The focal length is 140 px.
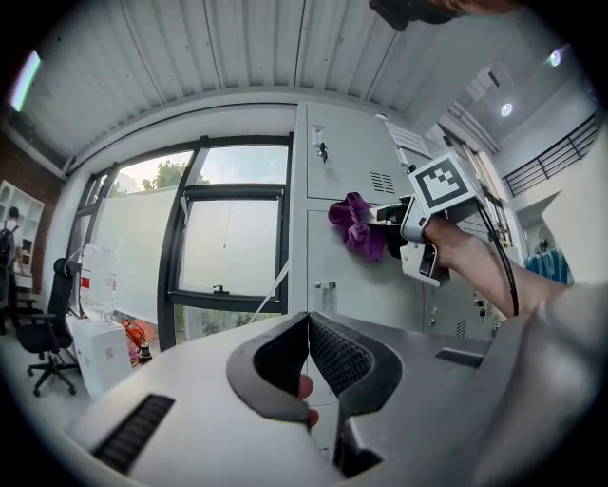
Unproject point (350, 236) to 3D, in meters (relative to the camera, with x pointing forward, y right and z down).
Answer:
(0.247, 0.080, -0.011)

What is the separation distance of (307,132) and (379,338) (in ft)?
1.55

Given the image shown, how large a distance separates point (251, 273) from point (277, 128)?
1354 millimetres

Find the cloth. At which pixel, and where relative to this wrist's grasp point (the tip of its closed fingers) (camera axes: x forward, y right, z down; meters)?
[354,221], offset (0.142, 0.083, -0.093)

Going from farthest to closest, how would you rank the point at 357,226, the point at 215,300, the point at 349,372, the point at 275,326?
the point at 215,300 → the point at 357,226 → the point at 275,326 → the point at 349,372

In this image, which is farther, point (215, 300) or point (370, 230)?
point (215, 300)

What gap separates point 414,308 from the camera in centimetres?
27.0

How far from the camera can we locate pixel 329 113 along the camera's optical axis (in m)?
0.40

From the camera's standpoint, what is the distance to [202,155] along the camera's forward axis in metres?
1.12

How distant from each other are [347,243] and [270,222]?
0.83m

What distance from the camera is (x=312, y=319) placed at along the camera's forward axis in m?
0.10

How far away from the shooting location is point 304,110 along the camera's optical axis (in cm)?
38.6

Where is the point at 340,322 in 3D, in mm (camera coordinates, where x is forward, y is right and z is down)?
(86, 24, 53)

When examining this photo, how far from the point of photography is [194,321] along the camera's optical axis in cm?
94.5

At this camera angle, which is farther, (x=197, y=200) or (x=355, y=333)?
(x=197, y=200)

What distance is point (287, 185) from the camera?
1.07 metres

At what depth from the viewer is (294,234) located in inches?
10.97

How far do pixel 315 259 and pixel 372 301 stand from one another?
147mm
